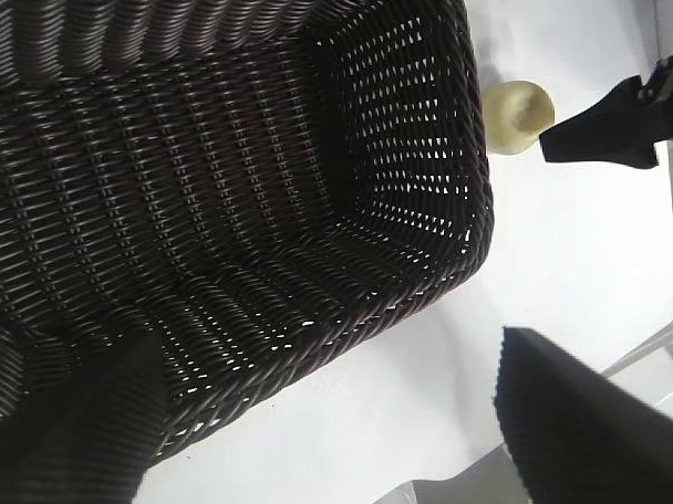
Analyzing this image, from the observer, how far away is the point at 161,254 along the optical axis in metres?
0.304

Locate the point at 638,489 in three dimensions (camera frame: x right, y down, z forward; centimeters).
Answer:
(3.9, 3.1, 7.5)

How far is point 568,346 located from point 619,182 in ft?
0.578

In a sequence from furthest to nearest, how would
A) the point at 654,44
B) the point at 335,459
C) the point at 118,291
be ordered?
the point at 654,44
the point at 335,459
the point at 118,291

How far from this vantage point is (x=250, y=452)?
37.4cm

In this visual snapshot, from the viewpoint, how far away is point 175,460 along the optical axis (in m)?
0.344

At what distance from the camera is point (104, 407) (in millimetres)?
86

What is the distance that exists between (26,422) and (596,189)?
1.877ft

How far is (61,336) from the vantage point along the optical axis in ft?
0.946

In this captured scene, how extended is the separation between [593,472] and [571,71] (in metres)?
0.508

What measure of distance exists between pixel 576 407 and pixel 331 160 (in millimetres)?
281

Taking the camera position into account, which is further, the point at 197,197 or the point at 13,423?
the point at 197,197

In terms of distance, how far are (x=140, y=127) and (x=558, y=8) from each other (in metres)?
0.398

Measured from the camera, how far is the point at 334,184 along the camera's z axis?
1.180ft

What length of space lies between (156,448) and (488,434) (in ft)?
1.482

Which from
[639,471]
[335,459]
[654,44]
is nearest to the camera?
[639,471]

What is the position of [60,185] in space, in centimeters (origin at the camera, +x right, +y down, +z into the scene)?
(-13.6, -3.3, 27.4)

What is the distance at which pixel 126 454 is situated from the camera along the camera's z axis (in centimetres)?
9.7

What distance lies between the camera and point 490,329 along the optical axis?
50.0cm

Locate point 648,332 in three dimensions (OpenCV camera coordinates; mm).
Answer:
(362, 93, 660)

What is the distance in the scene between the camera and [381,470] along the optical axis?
0.442 metres

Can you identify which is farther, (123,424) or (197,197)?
(197,197)
